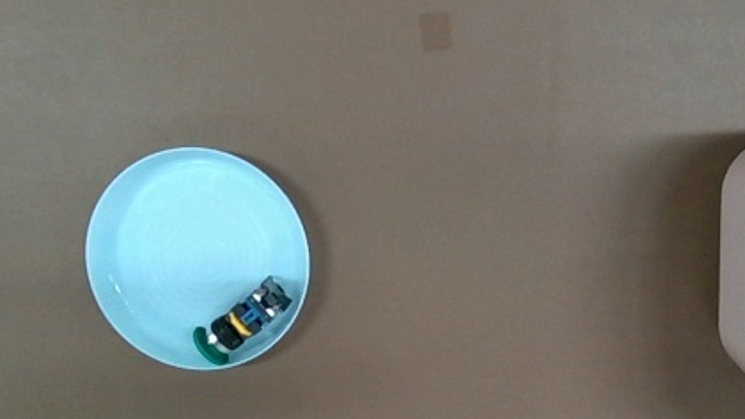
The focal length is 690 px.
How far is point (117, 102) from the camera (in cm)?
55.7
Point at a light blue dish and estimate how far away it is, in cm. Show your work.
Position in the image: (192, 224)
Edge pixels: (118, 178), (280, 340)
Span in pixels = √((280 - 118)² + (340 - 178)²) = 229 px
Actual span ≈ 18.6 cm
Distance from the camera = focal length × actual span / span in pixels = 690 × 18.6 / 229 = 56.0 cm
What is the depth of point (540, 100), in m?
0.55
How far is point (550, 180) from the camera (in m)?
0.56
